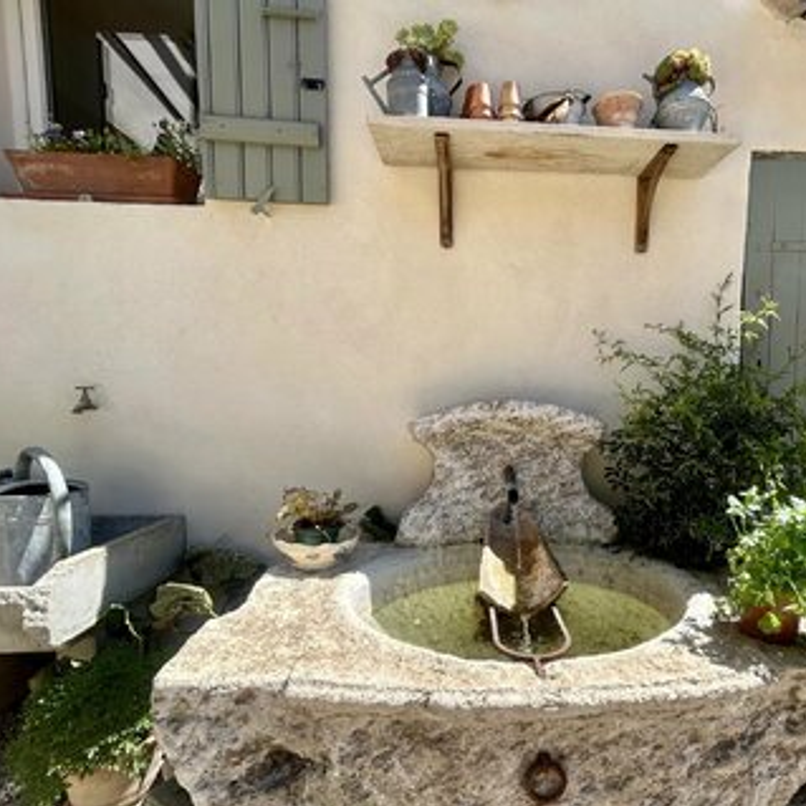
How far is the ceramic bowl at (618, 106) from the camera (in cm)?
222.1
